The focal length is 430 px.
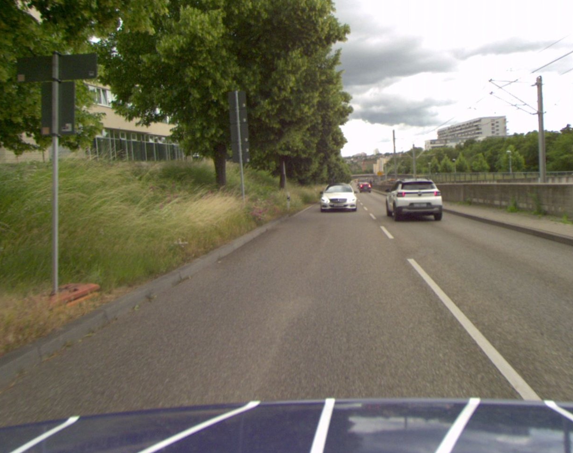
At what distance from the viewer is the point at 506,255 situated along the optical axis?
28.3 ft

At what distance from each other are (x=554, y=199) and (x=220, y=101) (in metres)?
11.5

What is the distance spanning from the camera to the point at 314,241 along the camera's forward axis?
11819 millimetres

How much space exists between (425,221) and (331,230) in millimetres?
3320

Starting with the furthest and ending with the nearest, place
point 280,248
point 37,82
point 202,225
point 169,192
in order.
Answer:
1. point 169,192
2. point 280,248
3. point 202,225
4. point 37,82

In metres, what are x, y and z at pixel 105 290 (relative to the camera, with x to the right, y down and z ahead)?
(-2.40, 0.84, 6.22)

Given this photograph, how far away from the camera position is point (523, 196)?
14.6 meters

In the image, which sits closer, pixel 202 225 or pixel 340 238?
pixel 202 225

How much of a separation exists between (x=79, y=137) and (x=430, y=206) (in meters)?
10.2

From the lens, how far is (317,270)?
8.03 metres

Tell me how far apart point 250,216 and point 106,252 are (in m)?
6.58

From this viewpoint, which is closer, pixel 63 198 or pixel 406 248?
pixel 63 198

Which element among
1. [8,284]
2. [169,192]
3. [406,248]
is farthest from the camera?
[169,192]

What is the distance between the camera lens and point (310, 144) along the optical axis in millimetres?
30792

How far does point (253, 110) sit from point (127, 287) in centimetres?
1132

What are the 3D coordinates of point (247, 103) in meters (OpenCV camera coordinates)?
(-1.45, -4.82, 16.64)

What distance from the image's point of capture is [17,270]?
6731mm

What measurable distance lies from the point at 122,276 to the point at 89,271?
78cm

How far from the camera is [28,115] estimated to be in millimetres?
6146

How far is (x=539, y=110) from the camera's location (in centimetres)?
2323

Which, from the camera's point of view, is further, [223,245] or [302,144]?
[302,144]

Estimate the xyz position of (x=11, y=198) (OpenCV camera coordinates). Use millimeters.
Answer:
(-5722, -629, 9685)

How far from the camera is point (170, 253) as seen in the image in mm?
8348
